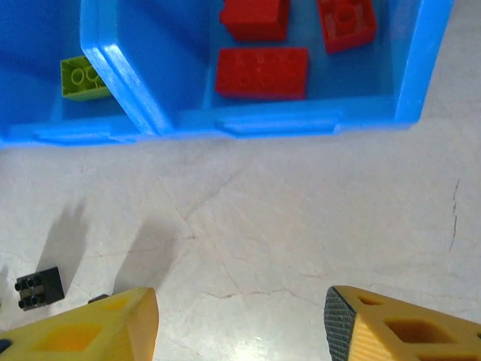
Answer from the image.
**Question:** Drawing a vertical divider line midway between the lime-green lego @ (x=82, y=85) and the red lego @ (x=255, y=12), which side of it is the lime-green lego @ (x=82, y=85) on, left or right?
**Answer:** Left

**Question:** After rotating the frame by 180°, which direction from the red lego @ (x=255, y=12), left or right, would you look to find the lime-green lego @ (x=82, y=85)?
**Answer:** Right

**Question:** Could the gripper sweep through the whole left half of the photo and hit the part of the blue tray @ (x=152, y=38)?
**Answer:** Yes

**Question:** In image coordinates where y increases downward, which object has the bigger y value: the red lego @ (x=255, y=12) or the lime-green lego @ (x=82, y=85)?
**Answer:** The lime-green lego

